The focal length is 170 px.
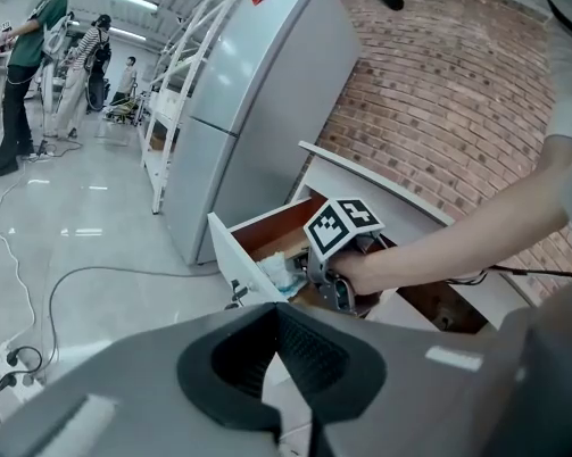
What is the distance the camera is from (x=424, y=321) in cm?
57.9

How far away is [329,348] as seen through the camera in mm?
66

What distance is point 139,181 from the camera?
1.205m

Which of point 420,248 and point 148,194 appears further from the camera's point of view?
point 148,194

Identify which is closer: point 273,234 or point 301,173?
point 273,234

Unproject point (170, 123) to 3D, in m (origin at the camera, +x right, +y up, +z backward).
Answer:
(-0.679, 0.618, -0.782)

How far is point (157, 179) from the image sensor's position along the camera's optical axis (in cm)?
98.4

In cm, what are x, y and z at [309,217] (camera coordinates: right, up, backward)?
(7.2, 3.2, -51.2)

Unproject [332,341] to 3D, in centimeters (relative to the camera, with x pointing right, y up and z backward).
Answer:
(2.0, -4.8, -6.5)

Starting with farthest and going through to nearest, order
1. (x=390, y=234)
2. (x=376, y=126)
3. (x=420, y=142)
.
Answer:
(x=376, y=126) → (x=420, y=142) → (x=390, y=234)

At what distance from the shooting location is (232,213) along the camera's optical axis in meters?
0.781

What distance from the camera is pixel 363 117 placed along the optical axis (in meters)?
0.798

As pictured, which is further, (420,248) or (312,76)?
(312,76)

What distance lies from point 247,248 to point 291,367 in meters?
0.328

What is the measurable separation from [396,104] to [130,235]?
5.221 feet

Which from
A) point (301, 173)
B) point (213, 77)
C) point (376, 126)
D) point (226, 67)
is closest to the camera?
point (226, 67)

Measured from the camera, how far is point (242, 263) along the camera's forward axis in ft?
0.725

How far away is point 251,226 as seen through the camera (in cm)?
36.9

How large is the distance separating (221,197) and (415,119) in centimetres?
99.9

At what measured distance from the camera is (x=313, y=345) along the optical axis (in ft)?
0.245

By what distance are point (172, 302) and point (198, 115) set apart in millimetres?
840

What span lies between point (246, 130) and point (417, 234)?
613 millimetres

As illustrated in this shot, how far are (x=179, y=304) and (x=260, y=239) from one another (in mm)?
521
